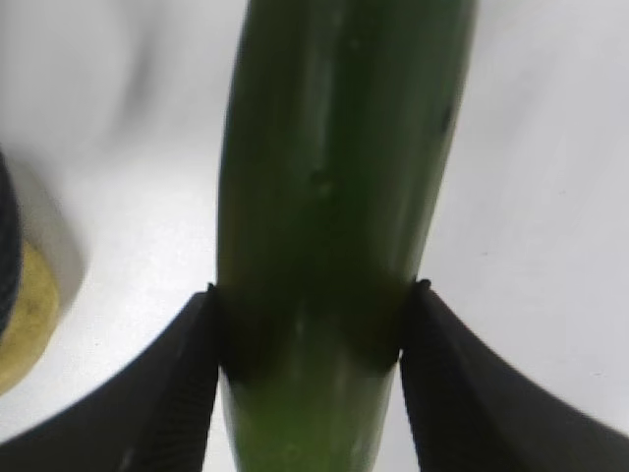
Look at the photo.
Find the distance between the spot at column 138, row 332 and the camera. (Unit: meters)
0.226
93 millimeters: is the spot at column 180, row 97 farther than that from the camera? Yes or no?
yes
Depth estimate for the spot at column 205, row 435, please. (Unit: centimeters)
10.3
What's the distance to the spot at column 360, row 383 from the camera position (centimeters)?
11.0
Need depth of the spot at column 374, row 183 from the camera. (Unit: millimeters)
94
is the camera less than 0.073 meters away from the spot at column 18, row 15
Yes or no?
no
